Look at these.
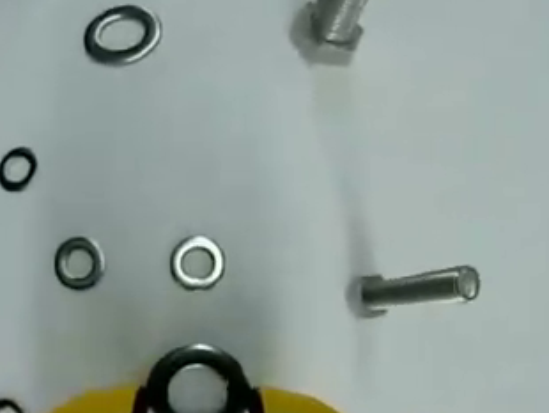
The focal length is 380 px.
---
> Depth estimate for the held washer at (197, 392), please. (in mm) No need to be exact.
117 millimetres
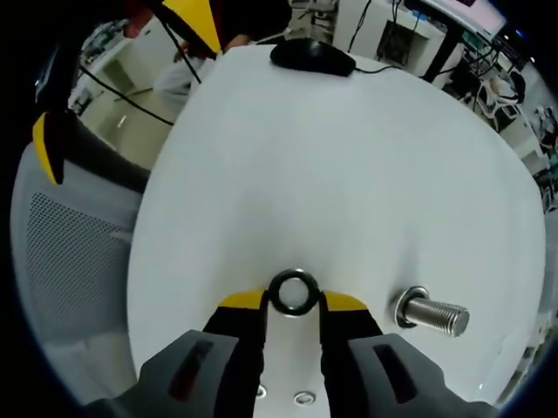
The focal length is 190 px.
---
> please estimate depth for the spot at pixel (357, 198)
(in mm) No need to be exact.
139 millimetres
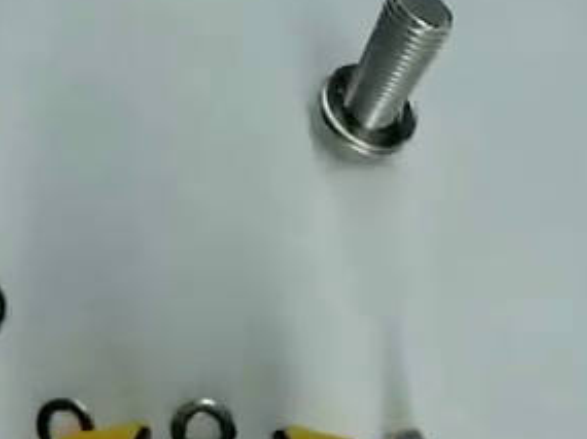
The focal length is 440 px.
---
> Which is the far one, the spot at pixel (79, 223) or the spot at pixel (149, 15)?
the spot at pixel (149, 15)
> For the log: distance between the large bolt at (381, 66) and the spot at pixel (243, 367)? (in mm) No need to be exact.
98 millimetres
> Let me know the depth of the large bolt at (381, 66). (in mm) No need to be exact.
121 millimetres
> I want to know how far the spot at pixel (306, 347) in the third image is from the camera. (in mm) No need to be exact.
133 millimetres
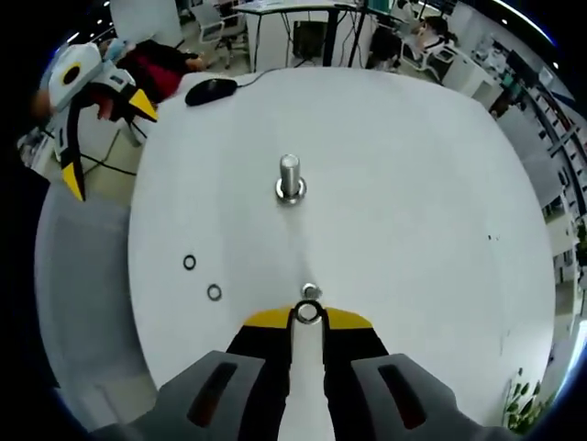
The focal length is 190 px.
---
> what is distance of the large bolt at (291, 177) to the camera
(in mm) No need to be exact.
184 millimetres
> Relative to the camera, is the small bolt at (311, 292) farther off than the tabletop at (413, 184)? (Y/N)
N
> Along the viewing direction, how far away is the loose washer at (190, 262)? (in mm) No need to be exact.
202 millimetres
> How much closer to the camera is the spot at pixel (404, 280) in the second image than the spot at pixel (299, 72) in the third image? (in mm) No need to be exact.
48 millimetres
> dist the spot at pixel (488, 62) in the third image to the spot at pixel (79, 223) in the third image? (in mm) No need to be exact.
201 millimetres
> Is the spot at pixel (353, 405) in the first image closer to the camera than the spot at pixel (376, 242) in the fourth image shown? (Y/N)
Y
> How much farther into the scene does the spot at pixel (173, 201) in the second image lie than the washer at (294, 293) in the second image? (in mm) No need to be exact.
20 millimetres
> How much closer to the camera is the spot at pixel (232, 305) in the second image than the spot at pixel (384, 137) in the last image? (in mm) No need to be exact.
194 millimetres
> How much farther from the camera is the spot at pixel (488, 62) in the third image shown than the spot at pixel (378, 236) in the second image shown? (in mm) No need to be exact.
67 millimetres
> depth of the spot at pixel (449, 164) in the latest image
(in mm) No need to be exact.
273 millimetres
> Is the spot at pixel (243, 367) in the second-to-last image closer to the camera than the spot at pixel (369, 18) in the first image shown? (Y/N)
Y
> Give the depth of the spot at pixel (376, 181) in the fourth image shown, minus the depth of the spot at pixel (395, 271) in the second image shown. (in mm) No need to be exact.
123 millimetres
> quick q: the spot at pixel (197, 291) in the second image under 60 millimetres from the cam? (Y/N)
N
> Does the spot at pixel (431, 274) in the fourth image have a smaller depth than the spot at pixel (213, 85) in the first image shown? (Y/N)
N
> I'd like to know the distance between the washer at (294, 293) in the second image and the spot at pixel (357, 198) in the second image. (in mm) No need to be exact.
87 millimetres
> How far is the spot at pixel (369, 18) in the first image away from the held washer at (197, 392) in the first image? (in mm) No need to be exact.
191 millimetres
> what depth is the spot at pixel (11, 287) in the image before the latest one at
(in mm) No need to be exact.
119 millimetres
